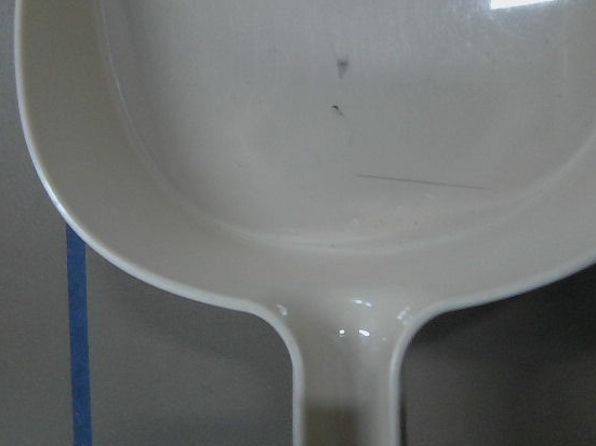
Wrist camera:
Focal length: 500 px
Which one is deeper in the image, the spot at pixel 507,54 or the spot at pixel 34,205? spot at pixel 34,205
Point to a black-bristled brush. No black-bristled brush visible
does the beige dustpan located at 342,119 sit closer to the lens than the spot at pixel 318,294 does No
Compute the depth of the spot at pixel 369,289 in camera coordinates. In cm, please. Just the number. 16
